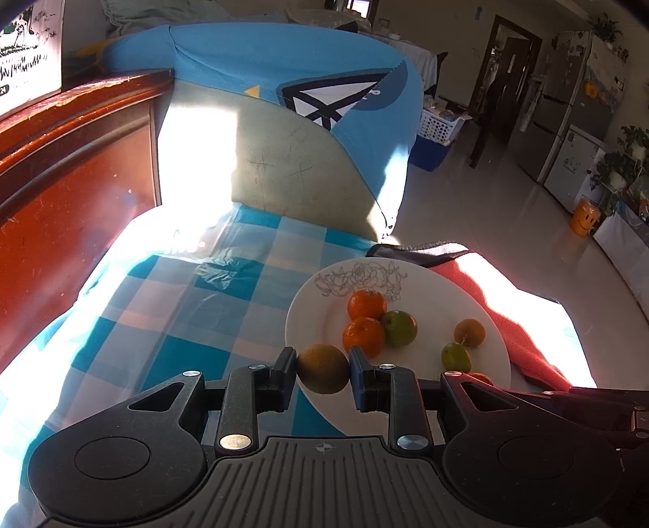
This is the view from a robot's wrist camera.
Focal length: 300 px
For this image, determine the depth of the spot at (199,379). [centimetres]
It's about 9 centimetres away.
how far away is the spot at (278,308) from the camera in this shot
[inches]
Approximately 10 inches.
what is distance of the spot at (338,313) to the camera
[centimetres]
I'd estimate 26 centimetres.
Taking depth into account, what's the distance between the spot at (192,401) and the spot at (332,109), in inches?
Looks like 12 inches.
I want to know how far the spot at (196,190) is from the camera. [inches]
The camera is 14 inches from the spot at (196,190).
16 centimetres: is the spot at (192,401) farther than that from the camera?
no
